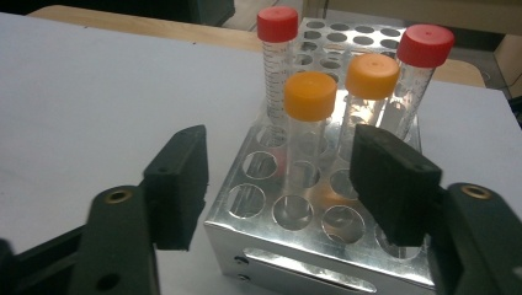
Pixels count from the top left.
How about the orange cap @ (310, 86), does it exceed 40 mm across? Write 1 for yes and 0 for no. 0
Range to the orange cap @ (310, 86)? 102 mm
